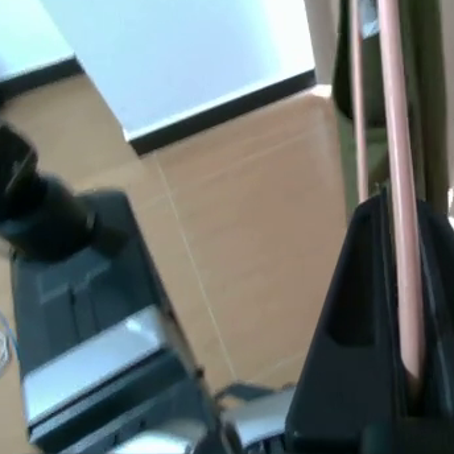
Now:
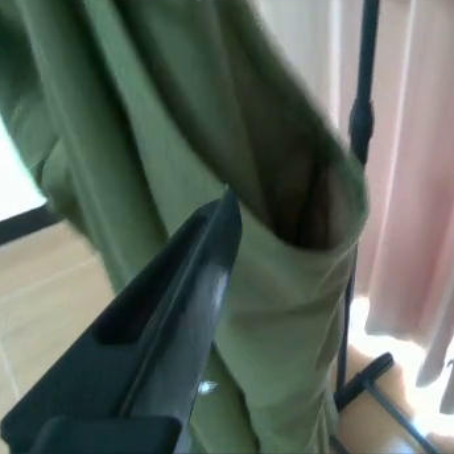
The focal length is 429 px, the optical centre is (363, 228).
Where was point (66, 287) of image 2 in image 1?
[225, 183]
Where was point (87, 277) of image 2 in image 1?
[241, 176]
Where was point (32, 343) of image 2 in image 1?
[201, 226]
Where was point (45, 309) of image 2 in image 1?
[210, 199]
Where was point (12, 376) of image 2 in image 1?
[189, 249]
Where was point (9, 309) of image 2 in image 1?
[185, 196]
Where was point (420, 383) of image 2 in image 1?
out of view
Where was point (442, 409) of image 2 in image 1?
out of view
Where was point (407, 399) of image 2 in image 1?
out of view
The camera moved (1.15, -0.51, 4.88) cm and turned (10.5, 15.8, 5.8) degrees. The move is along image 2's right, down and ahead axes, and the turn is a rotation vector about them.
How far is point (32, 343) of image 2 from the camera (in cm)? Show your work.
Same point in image 1: (201, 226)
Lens distortion: too large to triangulate
Depth by eye ≈ 122.6 cm
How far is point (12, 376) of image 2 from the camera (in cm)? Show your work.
Same point in image 1: (189, 249)
Lens distortion: too large to triangulate
Depth by eye ≈ 115.2 cm
